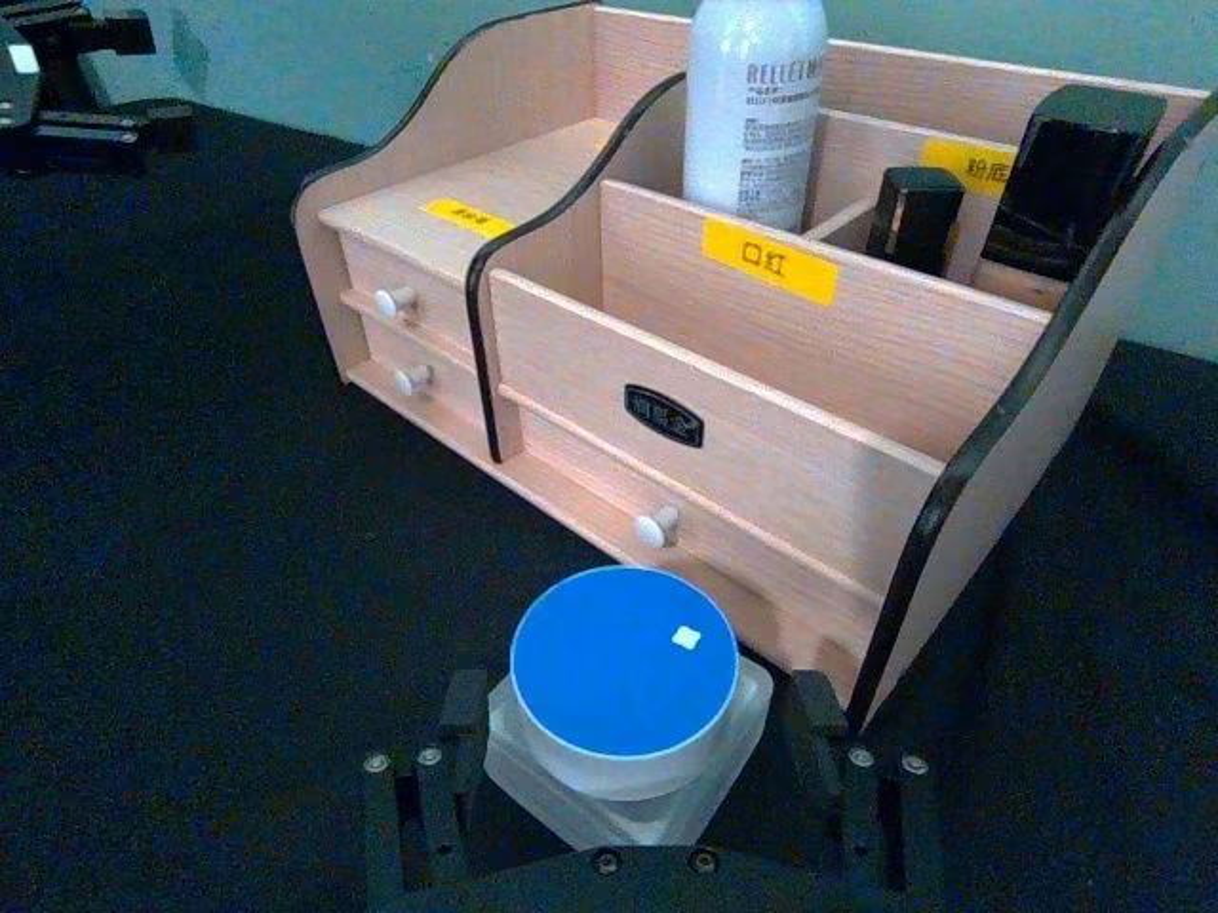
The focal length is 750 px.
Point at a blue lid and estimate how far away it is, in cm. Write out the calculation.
Position in the image: (623, 651)
Edges: (510, 661), (737, 661)
Apparent span = 737 − 510 = 227 px
True span ≈ 5.2 cm
Distance from the camera = focal length × true span ÷ apparent span = 750 × 5.2 ÷ 227 = 17.2 cm
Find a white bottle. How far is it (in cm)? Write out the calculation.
Position in the image: (754, 48)
Edges: (690, 107), (815, 116)
Apparent span = √((815 − 690)² + (116 − 107)²) = 125 px
True span ≈ 4.1 cm
Distance from the camera = focal length × true span ÷ apparent span = 750 × 4.1 ÷ 125 = 24.6 cm
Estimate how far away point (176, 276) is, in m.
0.457
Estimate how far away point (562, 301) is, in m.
0.236
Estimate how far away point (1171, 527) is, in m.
0.270
